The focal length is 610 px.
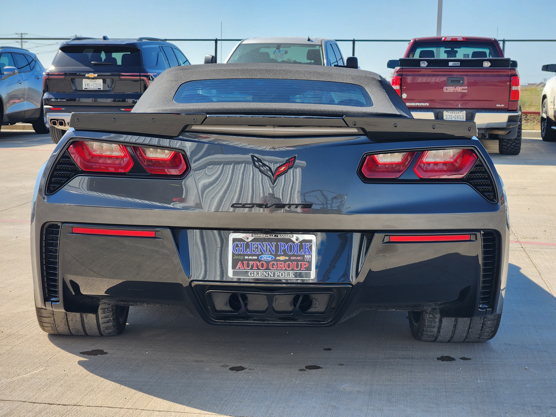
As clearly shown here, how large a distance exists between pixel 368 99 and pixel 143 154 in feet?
4.83

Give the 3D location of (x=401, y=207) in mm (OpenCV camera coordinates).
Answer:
(490, -5, 2438)

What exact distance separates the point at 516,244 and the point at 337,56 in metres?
6.95

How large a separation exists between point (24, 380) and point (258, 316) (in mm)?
1035

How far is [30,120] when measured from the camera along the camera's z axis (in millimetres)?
14281

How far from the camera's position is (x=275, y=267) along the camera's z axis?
2.42 meters

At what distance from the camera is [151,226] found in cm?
244

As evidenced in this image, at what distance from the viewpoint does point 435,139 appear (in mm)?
2521

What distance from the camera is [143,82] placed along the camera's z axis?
1034 centimetres

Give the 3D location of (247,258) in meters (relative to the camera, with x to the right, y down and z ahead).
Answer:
(-0.12, 0.20, 2.42)

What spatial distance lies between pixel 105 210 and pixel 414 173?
1.25 meters

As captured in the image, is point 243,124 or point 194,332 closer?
point 243,124

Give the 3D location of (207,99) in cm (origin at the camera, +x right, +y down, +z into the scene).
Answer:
(-39, -60, 338)

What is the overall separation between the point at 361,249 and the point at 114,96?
8698mm

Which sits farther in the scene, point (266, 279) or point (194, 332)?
point (194, 332)

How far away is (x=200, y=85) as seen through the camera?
3.56 metres

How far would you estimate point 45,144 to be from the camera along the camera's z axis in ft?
40.5

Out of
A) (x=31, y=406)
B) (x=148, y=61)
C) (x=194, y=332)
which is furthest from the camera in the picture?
(x=148, y=61)

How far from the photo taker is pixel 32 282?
146 inches

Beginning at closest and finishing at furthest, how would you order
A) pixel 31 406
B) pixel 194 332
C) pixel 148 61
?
pixel 31 406, pixel 194 332, pixel 148 61

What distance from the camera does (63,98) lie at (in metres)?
10.4

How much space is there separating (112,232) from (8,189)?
5.66 meters
